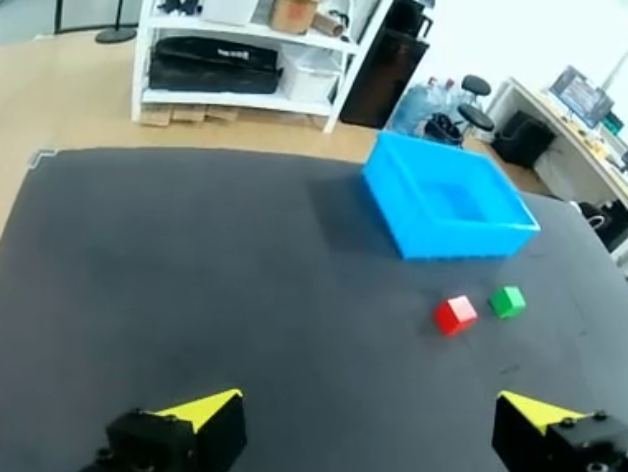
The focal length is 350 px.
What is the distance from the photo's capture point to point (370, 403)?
0.264 metres

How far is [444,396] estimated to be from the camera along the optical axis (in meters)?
0.287

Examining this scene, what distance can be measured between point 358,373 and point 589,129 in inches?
114.50

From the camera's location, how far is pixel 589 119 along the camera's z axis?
1966 millimetres

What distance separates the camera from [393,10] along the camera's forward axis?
5.532 ft

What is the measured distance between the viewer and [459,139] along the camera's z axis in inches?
79.34

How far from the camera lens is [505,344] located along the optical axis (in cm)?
35.3

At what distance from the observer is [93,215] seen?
305 millimetres

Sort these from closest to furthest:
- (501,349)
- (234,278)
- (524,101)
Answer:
(234,278), (501,349), (524,101)

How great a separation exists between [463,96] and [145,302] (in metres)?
2.611

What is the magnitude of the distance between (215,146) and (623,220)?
256.4 centimetres

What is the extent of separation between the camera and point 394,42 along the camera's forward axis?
5.720 feet

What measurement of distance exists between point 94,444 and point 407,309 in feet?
1.048

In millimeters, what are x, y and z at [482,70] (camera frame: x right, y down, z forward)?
(1227, -1319, 2230)

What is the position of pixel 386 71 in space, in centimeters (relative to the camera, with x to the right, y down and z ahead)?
(40.1, -100.1, 190.2)

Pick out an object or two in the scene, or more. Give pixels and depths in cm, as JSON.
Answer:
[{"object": "red cube", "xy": [457, 314], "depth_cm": 32.8}]

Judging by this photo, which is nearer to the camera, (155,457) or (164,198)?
(155,457)

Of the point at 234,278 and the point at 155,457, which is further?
the point at 234,278
